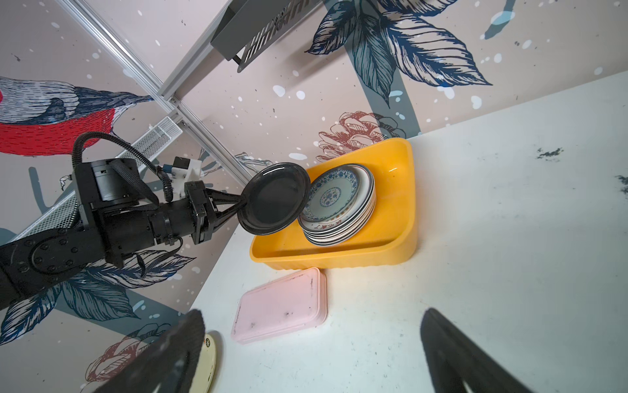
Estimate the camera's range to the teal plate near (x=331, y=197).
476 millimeters
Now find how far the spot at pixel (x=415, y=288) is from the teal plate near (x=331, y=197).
227 millimeters
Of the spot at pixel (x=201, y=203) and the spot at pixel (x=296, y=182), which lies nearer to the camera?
the spot at pixel (x=201, y=203)
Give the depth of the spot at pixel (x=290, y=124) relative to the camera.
650 millimeters
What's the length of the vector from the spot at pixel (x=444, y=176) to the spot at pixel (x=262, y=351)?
443 millimeters
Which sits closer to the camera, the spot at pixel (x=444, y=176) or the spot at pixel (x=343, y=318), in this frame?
the spot at pixel (x=343, y=318)
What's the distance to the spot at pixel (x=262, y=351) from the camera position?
390 millimeters
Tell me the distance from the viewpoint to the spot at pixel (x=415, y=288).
315 millimeters
